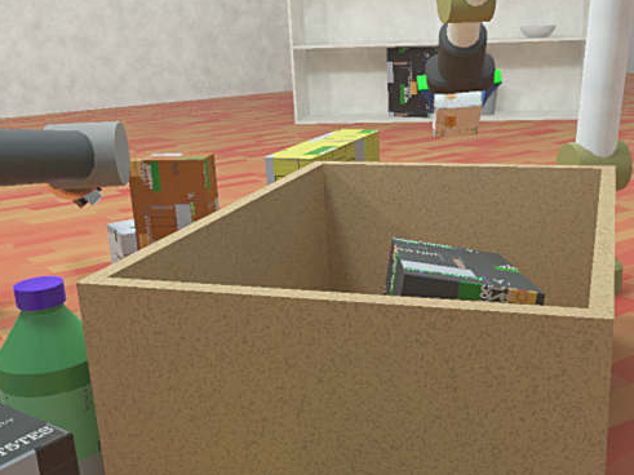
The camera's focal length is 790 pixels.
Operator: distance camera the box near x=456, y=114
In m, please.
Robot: 1.260 m.
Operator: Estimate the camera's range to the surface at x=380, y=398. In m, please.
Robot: 0.421 m.
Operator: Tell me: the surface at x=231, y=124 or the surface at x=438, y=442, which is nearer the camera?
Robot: The surface at x=438, y=442.
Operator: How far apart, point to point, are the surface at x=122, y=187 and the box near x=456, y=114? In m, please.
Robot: 0.729 m.
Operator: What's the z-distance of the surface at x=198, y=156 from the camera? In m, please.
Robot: 0.902 m.
